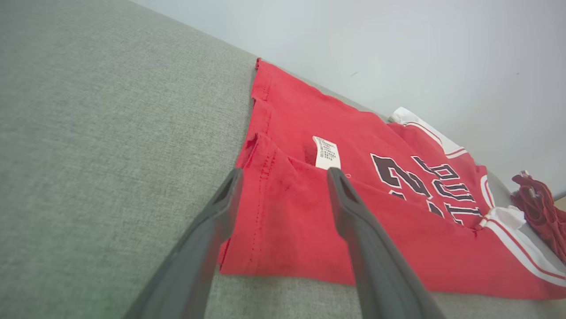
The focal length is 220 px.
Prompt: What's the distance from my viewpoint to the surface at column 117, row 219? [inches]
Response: 4.1 in.

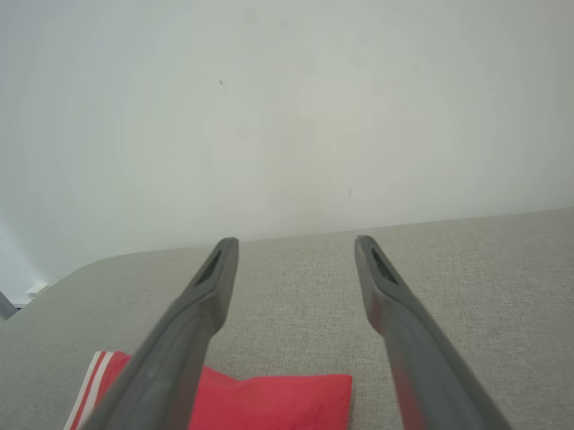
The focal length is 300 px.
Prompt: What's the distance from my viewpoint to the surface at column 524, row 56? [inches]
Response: 15.8 in.

